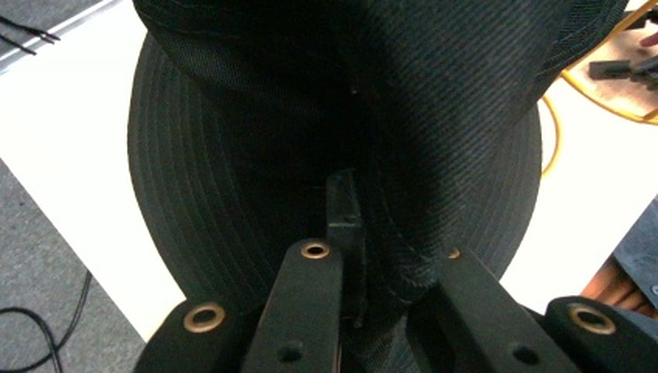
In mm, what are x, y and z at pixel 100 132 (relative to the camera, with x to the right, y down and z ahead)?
(-260, -61, 379)

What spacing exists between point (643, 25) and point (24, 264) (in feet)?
4.806

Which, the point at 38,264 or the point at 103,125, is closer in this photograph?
the point at 103,125

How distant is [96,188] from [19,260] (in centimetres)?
90.6

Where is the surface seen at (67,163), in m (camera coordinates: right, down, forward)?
(-0.288, -0.025, 0.368)

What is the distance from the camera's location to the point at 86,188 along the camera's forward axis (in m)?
0.361

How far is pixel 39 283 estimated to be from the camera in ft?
3.126

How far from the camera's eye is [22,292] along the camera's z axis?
3.092 feet

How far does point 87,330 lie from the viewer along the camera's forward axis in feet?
3.057

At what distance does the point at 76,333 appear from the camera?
3.042 ft

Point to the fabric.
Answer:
[404, 269]

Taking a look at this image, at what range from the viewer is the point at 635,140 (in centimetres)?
41.8

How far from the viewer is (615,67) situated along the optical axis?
413 millimetres

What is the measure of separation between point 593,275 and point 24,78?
27.11 inches

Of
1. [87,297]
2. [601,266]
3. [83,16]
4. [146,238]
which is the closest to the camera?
[146,238]

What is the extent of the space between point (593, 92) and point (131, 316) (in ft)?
1.975

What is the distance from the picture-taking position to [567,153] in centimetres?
40.6
